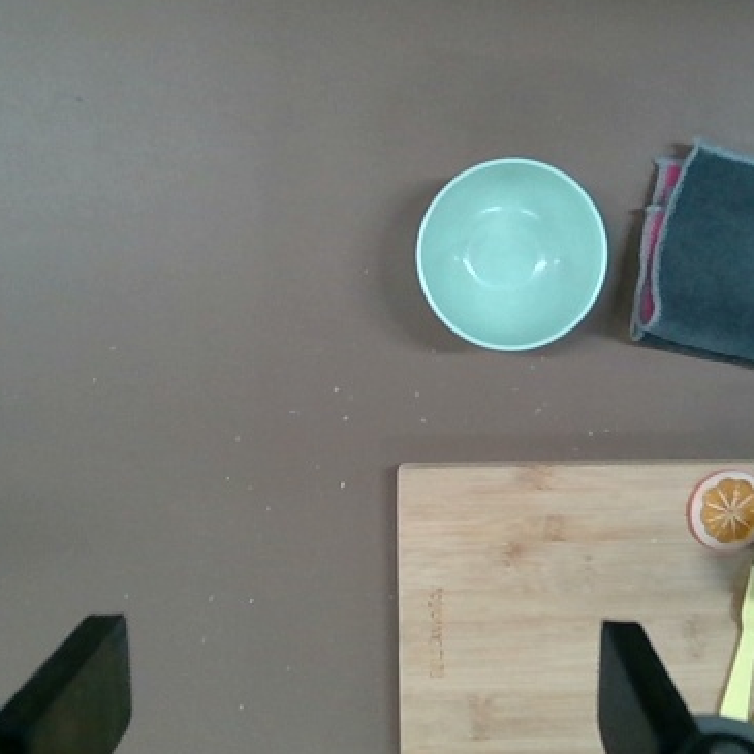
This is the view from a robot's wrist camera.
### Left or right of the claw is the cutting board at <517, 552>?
right

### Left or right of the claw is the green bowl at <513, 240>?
right

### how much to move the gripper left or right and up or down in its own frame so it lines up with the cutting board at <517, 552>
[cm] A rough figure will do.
right: 8 centimetres; down: 13 centimetres

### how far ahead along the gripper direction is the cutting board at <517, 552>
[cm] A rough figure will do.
about 39 centimetres

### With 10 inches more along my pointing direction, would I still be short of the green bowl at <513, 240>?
yes

